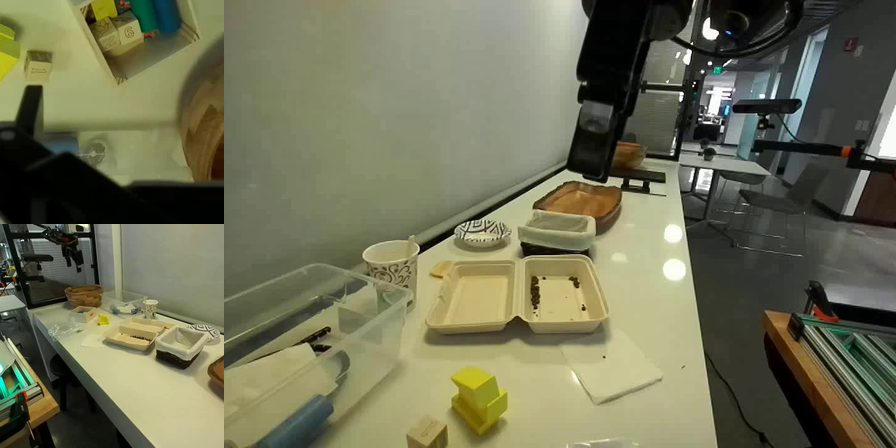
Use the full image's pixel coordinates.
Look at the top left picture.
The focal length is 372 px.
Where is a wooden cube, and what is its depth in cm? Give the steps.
Location: (38, 66)
Edge pixels: (24, 67), (52, 68)
Apparent size = sqrt((52 - 24)^2 + (68 - 67)^2) = 28 px
True size: about 3.6 cm
Distance = focal length * true size / apparent size = 372 * 3.6 / 28 = 47.8 cm
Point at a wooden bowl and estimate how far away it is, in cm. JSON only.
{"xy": [216, 101], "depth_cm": 45.4}
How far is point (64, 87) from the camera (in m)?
0.54
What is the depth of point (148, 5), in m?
0.47
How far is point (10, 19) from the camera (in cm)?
46.8
